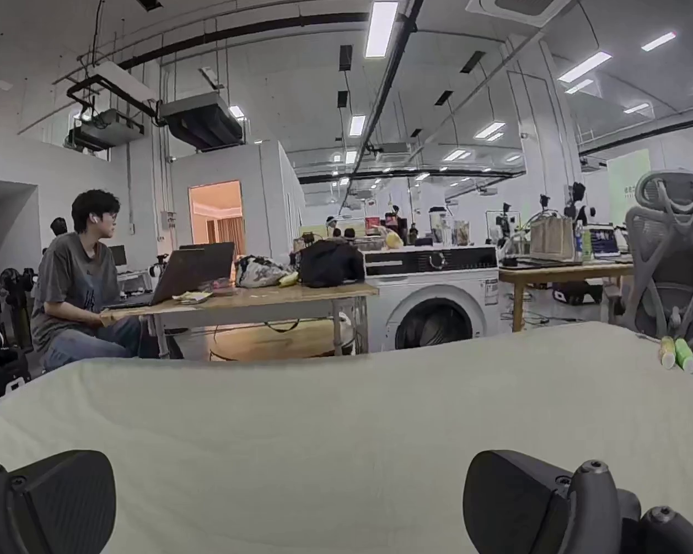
### Point x=263, y=47: how much farther than point x=90, y=316, in m?
4.03 m

### Quick one: depth of point x=517, y=304, in m?
1.32 m

### Point x=76, y=221 farther than point x=42, y=437 by, in m?
0.79 m

### Find the distance between point x=249, y=144 and the camera. Give it in m.
5.76 m

### what is distance of point x=465, y=308 to the camera
Give it in m.
1.27 m

### How far apart, point to point, are point x=76, y=221 and point x=42, y=437, in m?
1.23 m

### I'd like to know the distance between point x=249, y=144 and point x=517, y=304. Give it in m.
5.88 m

